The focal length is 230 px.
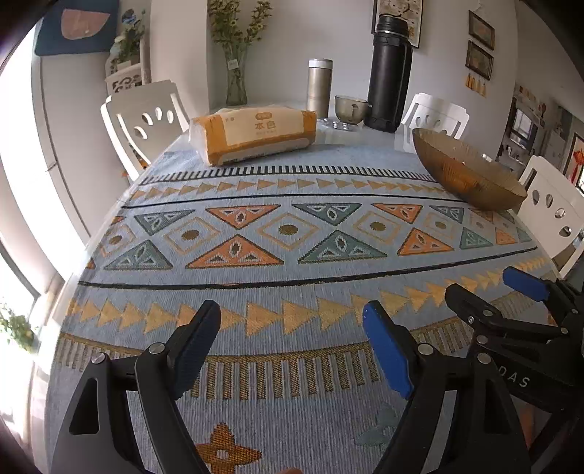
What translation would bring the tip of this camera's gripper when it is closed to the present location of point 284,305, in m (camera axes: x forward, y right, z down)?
(0.032, -0.003, 0.011)

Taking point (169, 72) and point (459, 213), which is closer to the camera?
point (459, 213)

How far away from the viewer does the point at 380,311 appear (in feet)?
0.316

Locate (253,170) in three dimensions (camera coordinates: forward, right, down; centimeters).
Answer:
(31.7, -5.3, -10.7)

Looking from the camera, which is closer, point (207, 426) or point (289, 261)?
point (207, 426)

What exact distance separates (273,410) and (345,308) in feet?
0.298

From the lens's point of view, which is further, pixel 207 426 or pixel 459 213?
pixel 459 213

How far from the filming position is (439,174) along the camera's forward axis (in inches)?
11.46

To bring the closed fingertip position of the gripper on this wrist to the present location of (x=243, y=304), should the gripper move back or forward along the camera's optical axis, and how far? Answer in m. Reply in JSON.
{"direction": "forward", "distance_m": 0.031}

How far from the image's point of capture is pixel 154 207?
0.246 meters

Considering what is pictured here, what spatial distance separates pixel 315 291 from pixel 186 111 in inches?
34.95

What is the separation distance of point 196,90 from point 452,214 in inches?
35.31

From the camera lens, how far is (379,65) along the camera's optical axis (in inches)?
17.90

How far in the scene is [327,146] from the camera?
412mm

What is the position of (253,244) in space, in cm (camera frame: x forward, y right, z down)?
(20.8, -3.4, 0.1)

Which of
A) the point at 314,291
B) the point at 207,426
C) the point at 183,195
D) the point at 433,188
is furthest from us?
the point at 433,188

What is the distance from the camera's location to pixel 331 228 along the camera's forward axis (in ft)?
0.754

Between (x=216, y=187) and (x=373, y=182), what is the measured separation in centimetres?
22.5

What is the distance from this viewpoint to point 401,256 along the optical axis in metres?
0.204

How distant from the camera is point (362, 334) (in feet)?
0.478

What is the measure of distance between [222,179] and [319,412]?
0.962 ft

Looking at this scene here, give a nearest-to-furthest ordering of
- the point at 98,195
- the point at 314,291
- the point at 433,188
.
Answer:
the point at 314,291
the point at 433,188
the point at 98,195

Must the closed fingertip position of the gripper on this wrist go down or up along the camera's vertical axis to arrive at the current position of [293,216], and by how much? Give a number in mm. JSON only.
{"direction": "up", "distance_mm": 64}

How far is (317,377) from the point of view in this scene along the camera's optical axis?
0.123 m

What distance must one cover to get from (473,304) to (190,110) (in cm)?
97.1

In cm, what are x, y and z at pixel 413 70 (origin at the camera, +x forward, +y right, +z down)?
(75.6, 63.2, -88.1)

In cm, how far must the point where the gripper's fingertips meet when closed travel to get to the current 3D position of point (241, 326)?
4.4
